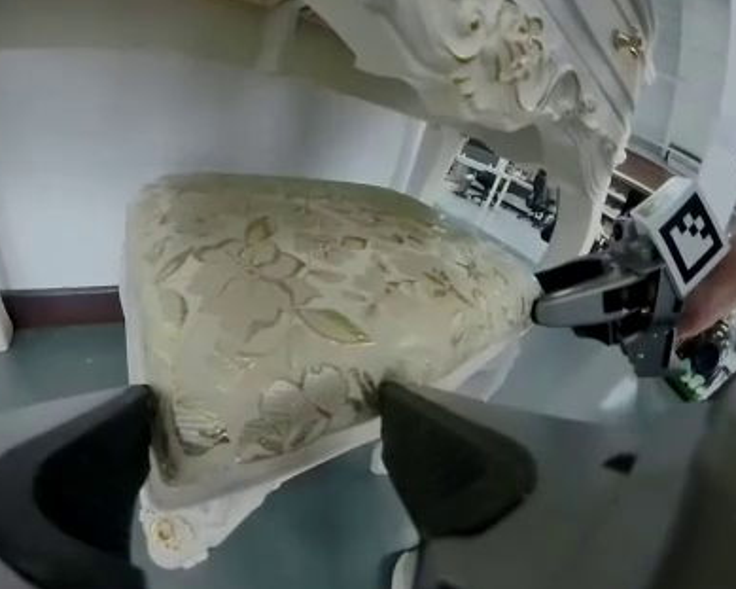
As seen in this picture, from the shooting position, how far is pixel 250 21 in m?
0.30

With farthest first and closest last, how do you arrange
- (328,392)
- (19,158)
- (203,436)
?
(19,158) > (328,392) > (203,436)

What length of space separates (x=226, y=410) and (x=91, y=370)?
59.9 cm

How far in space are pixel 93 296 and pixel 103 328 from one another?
0.09 m

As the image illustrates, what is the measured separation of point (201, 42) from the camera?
0.895 feet

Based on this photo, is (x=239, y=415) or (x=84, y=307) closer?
(x=239, y=415)

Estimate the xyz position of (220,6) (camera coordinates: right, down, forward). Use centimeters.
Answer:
(-18.1, -42.3, 25.3)

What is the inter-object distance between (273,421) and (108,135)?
19.23 inches

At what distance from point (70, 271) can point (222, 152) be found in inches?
15.34

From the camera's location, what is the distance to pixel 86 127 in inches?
9.30

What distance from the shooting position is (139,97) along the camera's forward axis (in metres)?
0.27

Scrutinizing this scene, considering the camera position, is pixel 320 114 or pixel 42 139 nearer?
pixel 42 139

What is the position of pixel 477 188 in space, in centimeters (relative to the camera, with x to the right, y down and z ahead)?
(241.7, -214.9, 599.9)

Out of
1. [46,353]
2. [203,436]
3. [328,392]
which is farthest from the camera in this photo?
[46,353]

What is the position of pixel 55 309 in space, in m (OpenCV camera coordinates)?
(-0.628, 0.061, 0.366)

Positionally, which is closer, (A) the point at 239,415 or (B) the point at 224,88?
(A) the point at 239,415

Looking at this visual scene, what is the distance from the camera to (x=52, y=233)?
0.29 metres

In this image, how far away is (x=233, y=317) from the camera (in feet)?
0.28

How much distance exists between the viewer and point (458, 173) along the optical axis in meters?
6.04

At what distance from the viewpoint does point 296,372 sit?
8.1 cm

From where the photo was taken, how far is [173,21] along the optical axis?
225 millimetres

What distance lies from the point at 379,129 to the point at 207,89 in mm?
396

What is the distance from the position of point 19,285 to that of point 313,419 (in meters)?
0.67
